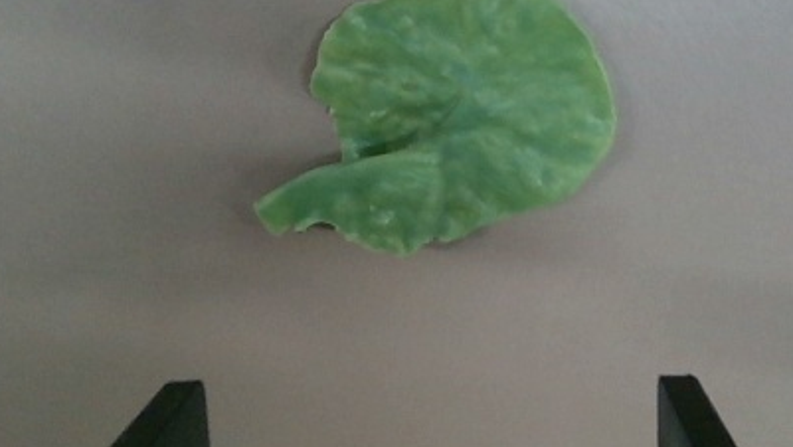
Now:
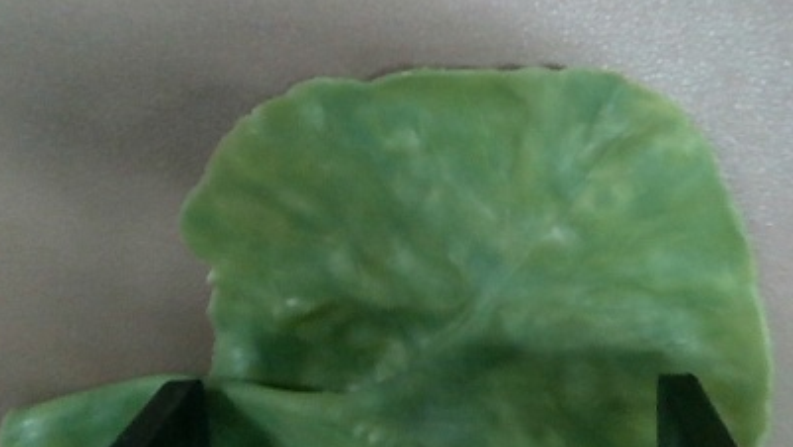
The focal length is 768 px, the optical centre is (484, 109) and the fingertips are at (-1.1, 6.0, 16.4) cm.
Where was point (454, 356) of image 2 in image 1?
[457, 121]
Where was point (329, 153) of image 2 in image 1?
[371, 38]
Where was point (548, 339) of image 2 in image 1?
[501, 101]
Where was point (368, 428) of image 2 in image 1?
[423, 163]
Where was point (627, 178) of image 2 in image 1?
[512, 15]
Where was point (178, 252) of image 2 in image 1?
[312, 101]
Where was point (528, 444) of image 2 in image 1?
[503, 154]
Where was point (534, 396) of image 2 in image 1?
[501, 131]
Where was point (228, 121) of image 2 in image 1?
[319, 34]
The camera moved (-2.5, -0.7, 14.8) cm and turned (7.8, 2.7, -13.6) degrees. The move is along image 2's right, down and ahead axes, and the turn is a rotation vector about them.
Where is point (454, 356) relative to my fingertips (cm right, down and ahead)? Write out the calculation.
Match in image 1: (457, 121)
Lens distortion: small
Without the rotation = (457, 121) rotated by (-7.8, -2.7, 13.6) degrees = (406, 215)
Parallax in y = 215 − 356 = -141 px
Pixels from centre = 215 − 109 = 106 px
Depth = (focal length × move down − pixels from centre × move ahead) ÷ parallax = (768 × (-0.7) − 106 × 14.8) ÷ (-141) = (-537.6 − 1568.8) ÷ (-141) = -2106.4 ÷ (-141) = 14.9 cm
Right of the camera = (x − centre x) × depth ÷ focal length = (454 − 484) × 14.9 ÷ 768 = -0.6 cm
Down from the camera = (y − centre y) × depth ÷ focal length = (356 − 109) × 14.9 ÷ 768 = 4.8 cm
Offset = (right, down, depth) − fingertips = (-0.6, 4.8, 14.9) − (-1.1, 6.0, 16.4) = (0.5, -1.2, -1.5) cm
Would the fingertips close on that exact spot? maybe
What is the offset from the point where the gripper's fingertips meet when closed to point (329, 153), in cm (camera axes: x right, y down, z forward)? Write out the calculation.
Match in image 1: (371, 38)
Lens distortion: small
Without the rotation = (371, 38) rotated by (-7.8, -2.7, 13.6) degrees = (342, 113)
Parallax in y = 113 − 153 = -40 px
Pixels from centre = 113 − 109 = 4 px
Depth = (focal length × move down − pixels from centre × move ahead) ÷ parallax = (768 × (-0.7) − 4 × 14.8) ÷ (-40) = (-537.6 − 59.2) ÷ (-40) = -596.8 ÷ (-40) = 14.9 cm
Right of the camera = (x − centre x) × depth ÷ focal length = (329 − 484) × 14.9 ÷ 768 = -3.0 cm
Down from the camera = (y − centre y) × depth ÷ focal length = (153 − 109) × 14.9 ÷ 768 = 0.9 cm
Offset = (right, down, depth) − fingertips = (-3.0, 0.9, 14.9) − (-1.1, 6.0, 16.4) = (-1.9, -5.1, -1.5) cm
Would the fingertips close on that exact spot? no
